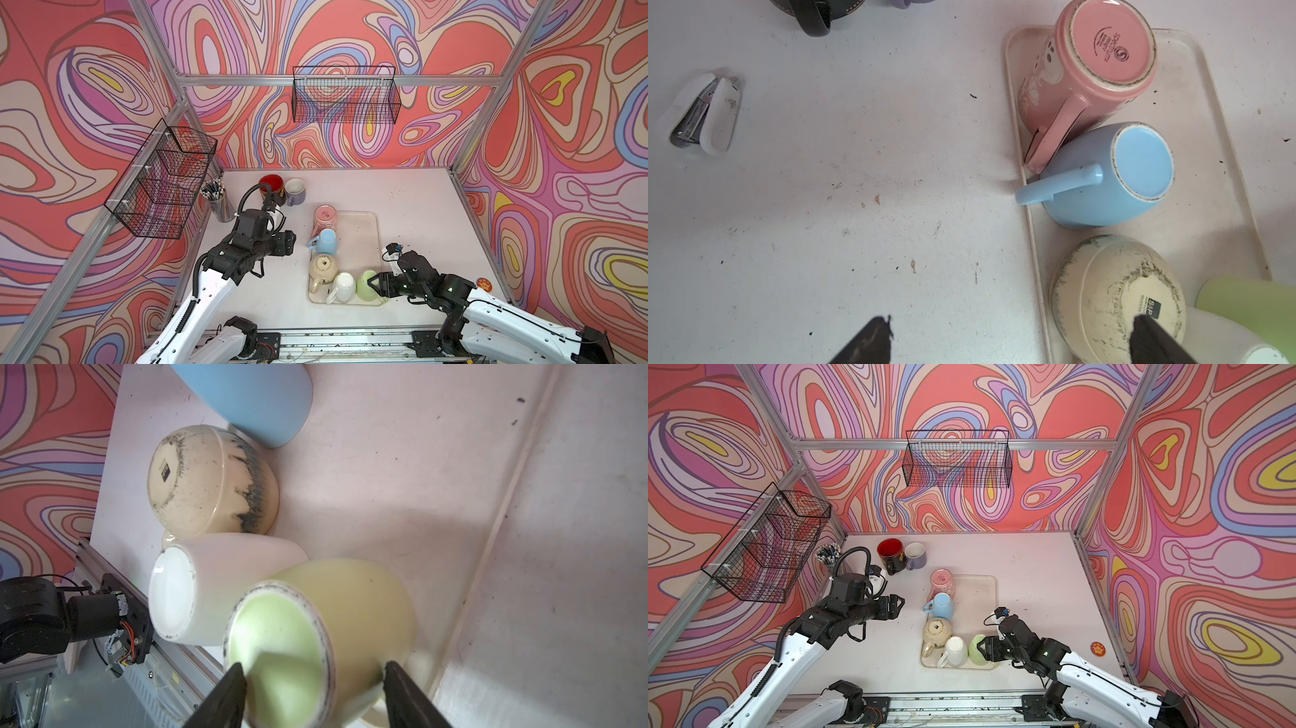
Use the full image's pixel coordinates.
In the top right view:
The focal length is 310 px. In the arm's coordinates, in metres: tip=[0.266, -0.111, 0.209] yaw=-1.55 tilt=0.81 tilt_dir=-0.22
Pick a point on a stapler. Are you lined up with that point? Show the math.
Stapler: pixel (705, 114)
Going straight down, the gripper lands at: (952, 291)
Error right in the picture ~ -0.200 m
Error up in the picture ~ 0.127 m
Picture right, in the arm's axes = (cos(yaw), sin(yaw)) = (cos(-1.55), sin(-1.55)) = (0.021, -1.000)
Picture up, in the arm's axes = (-sin(yaw), cos(yaw)) = (1.000, 0.021)
Move = error right * picture right + error up * picture up = -0.200 * (0.021, -1.000) + 0.127 * (1.000, 0.021) = (0.123, 0.203) m
New position = tip + move = (0.266, -0.111) + (0.123, 0.203) = (0.389, 0.092) m
Distance to move = sqrt(0.123**2 + 0.203**2) = 0.237 m
Lined up (within 0.02 m)? 0.237 >= 0.02, so no
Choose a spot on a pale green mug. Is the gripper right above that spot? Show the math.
Pale green mug: pixel (1280, 319)
Going straight down, the gripper lands at: (952, 291)
Error right in the picture ~ 0.262 m
Error up in the picture ~ -0.020 m
Picture right, in the arm's axes = (cos(yaw), sin(yaw)) = (cos(-1.55), sin(-1.55)) = (0.021, -1.000)
Picture up, in the arm's axes = (-sin(yaw), cos(yaw)) = (1.000, 0.021)
Move = error right * picture right + error up * picture up = 0.262 * (0.021, -1.000) + (-0.020) * (1.000, 0.021) = (-0.014, -0.262) m
New position = tip + move = (0.266, -0.111) + (-0.014, -0.262) = (0.252, -0.373) m
Distance to move = sqrt((-0.014)**2 + (-0.262)**2) = 0.262 m
Lined up (within 0.02 m)? 0.262 >= 0.02, so no
